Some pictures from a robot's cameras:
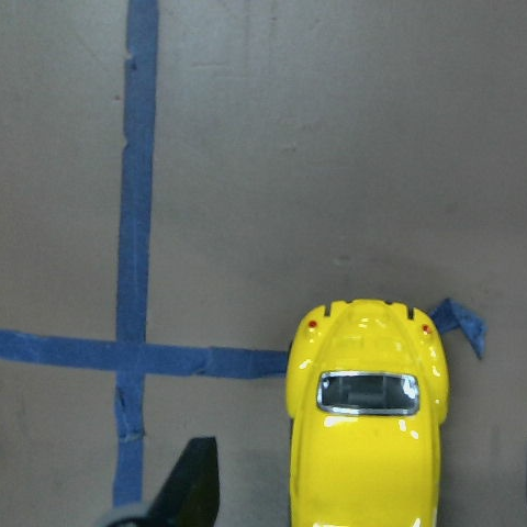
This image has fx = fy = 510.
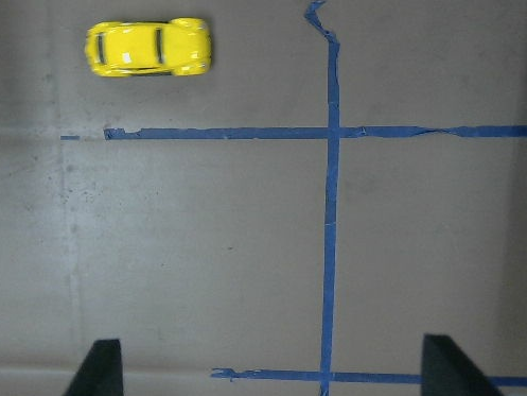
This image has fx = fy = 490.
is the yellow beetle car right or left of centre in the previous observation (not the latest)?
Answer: Right.
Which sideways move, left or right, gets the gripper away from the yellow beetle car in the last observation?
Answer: Right.
